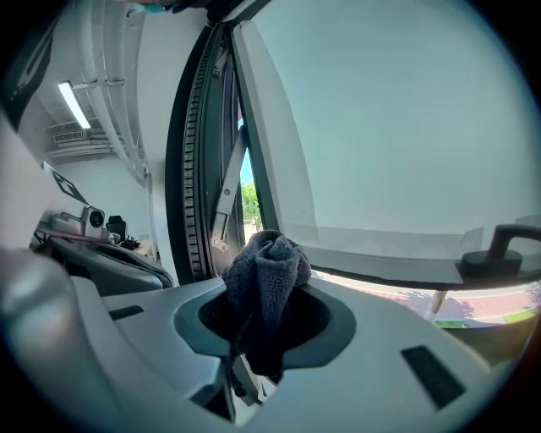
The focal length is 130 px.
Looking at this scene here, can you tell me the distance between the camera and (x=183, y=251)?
188 millimetres

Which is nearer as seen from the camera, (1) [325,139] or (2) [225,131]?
(1) [325,139]

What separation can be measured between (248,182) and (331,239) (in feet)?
0.661

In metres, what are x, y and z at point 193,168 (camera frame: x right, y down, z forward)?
(-0.120, -0.069, 0.179)

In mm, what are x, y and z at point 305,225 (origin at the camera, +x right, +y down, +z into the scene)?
(71, 25, 249)

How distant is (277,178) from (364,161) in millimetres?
169

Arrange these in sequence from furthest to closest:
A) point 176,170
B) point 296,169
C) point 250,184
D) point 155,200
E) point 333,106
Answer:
point 155,200
point 250,184
point 296,169
point 176,170
point 333,106

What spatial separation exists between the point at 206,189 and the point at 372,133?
0.266 metres

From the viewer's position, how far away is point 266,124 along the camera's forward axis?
0.834 ft

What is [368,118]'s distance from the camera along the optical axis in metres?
0.129

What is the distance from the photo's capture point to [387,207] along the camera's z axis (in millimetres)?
143

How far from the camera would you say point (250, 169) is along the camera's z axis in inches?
10.08

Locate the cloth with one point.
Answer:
[268,274]

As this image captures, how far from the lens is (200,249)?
0.184m

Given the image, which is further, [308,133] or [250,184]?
[250,184]

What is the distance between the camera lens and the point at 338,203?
195 millimetres

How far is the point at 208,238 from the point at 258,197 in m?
0.127

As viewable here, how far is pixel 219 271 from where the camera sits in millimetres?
209
